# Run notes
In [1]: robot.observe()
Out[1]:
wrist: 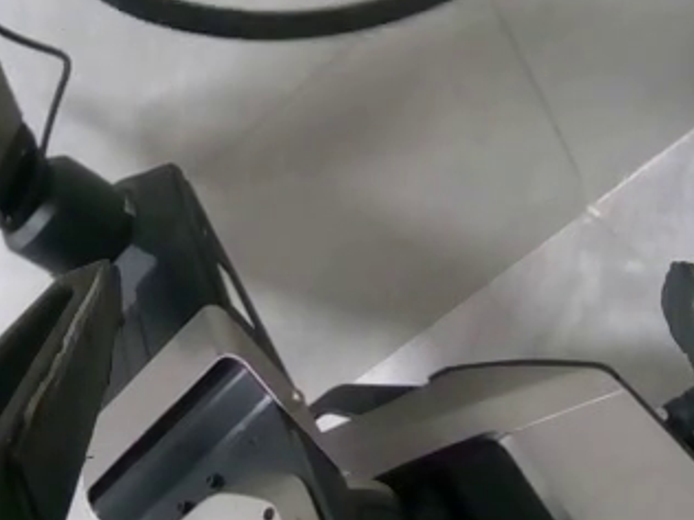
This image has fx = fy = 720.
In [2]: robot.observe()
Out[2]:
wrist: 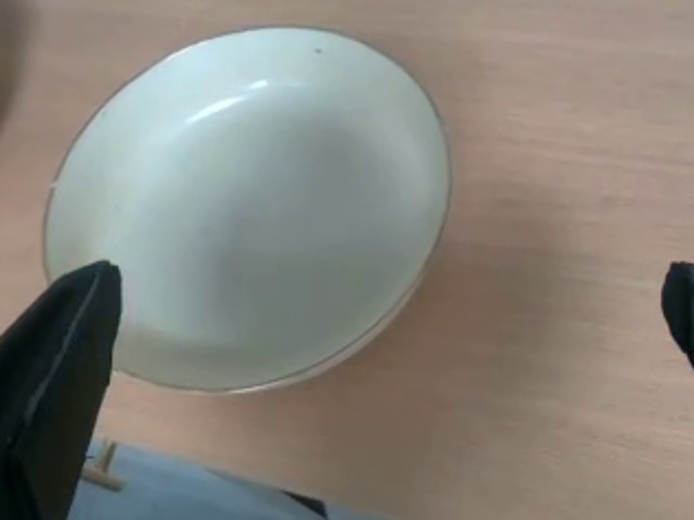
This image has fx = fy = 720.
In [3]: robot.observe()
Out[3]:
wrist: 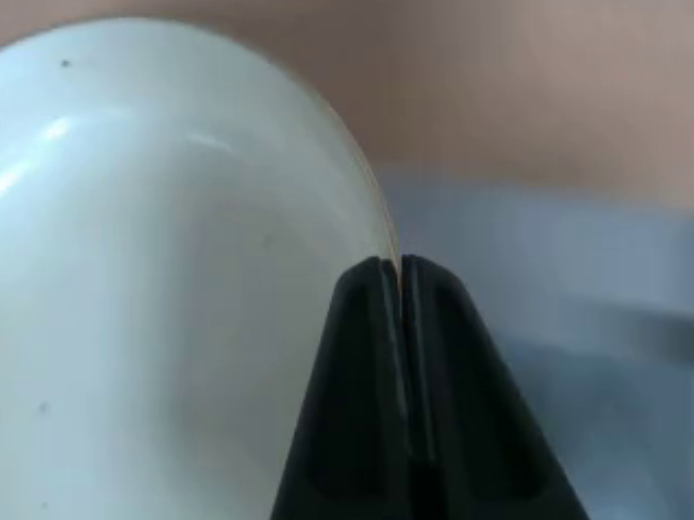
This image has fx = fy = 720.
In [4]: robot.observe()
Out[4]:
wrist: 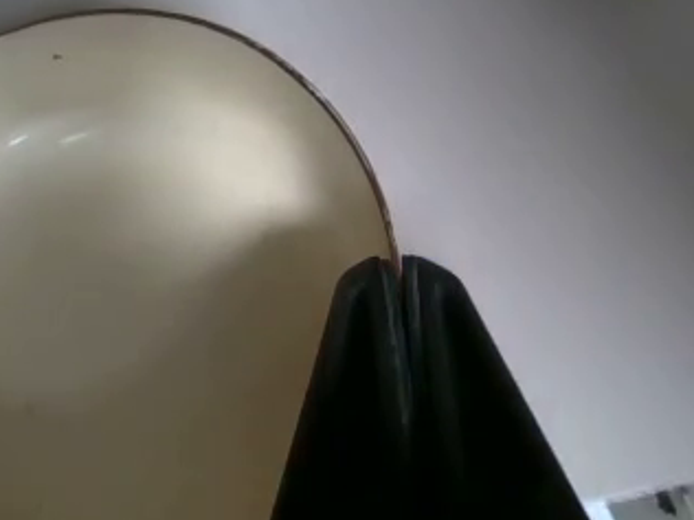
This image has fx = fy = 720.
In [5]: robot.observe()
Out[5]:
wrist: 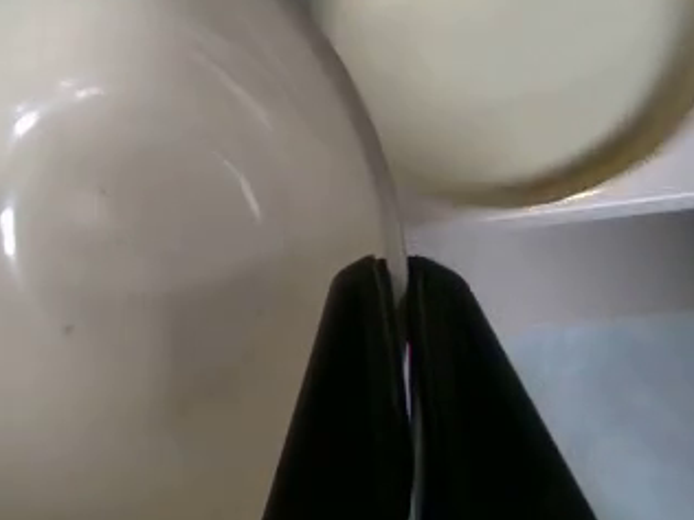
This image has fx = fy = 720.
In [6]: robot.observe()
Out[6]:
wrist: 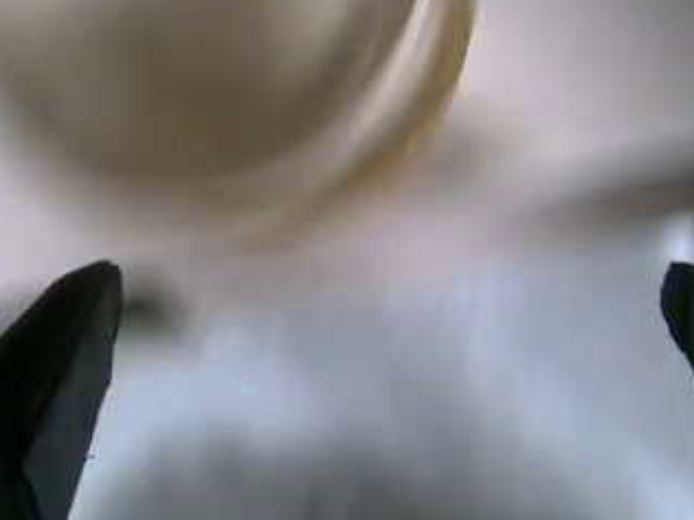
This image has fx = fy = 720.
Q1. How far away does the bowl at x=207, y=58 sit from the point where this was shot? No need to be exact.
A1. The camera is 265 mm from the bowl at x=207, y=58.

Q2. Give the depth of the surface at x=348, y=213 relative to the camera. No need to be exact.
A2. I'd say 264 mm.

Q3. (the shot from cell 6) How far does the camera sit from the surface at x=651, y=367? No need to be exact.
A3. Roughly 620 mm from the viewpoint.

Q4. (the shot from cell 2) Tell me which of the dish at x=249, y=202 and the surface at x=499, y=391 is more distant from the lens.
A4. The dish at x=249, y=202 is the more distant one.

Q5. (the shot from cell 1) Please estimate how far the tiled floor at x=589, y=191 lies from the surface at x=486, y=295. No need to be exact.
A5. Best guess: 187 mm.

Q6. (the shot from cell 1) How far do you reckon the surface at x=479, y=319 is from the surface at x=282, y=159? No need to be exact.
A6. approx 357 mm

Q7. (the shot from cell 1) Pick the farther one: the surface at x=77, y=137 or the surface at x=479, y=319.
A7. The surface at x=479, y=319 is deeper.

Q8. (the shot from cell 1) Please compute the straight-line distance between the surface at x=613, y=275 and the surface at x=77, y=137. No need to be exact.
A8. 618 mm

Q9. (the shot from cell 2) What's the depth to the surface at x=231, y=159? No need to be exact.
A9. Roughly 278 mm.

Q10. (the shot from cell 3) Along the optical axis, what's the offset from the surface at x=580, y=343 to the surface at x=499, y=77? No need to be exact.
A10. -626 mm.

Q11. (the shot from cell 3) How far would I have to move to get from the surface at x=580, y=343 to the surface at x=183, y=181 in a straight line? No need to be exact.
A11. Best guess: 728 mm.

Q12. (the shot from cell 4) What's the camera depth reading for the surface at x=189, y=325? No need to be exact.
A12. Roughly 156 mm.

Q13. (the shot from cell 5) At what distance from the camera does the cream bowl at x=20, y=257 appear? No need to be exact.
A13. 195 mm from the camera.

